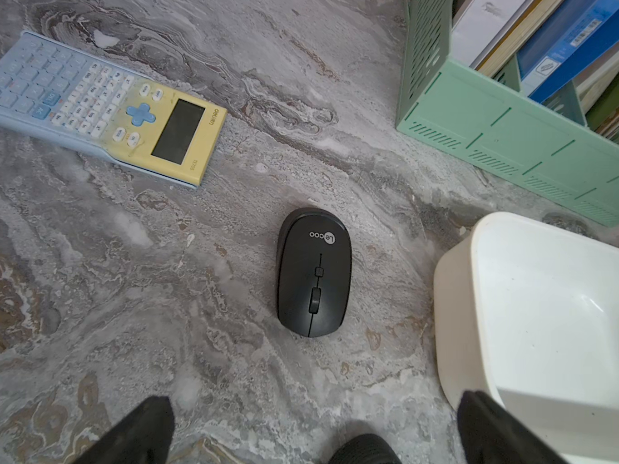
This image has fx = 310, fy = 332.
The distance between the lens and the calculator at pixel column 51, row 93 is 0.225m.
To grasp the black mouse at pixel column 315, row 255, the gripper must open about 0.055m.
